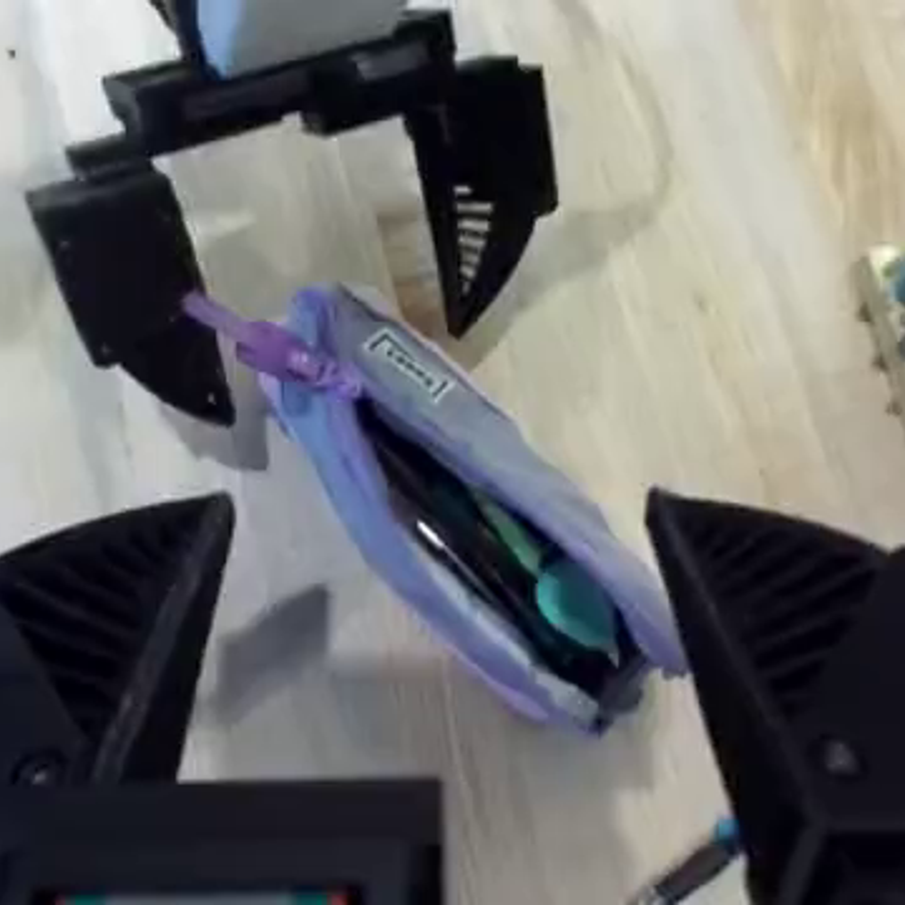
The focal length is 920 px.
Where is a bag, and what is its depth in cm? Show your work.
Location: (380, 411)
Edges: (285, 327), (638, 699)
Apparent span = sqrt((638 - 285)^2 + (699 - 327)^2) = 513 px
Actual span: about 21.6 cm
Distance = focal length * actual span / apparent span = 920 * 21.6 / 513 = 38.7 cm
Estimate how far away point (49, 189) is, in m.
0.28
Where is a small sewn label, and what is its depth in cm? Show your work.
Location: (380, 348)
Edges: (373, 337), (444, 393)
Apparent span = sqrt((444 - 373)^2 + (393 - 337)^2) = 90 px
Actual span: about 3.7 cm
Distance = focal length * actual span / apparent span = 920 * 3.7 / 90 = 37.8 cm
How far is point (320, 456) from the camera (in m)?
0.35
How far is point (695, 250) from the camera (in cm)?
46.2
